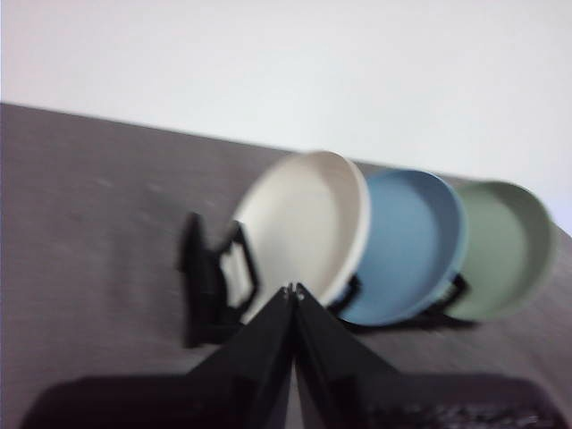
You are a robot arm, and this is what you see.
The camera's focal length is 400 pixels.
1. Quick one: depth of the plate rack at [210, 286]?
around 36.4 cm
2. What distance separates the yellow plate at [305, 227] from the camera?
around 44.4 cm
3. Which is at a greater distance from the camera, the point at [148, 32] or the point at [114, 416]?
the point at [148, 32]
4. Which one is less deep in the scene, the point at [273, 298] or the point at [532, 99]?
the point at [273, 298]
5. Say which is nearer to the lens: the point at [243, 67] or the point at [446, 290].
the point at [446, 290]
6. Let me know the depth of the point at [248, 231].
around 48.7 cm
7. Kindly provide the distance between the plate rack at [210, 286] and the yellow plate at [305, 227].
around 12.9 cm
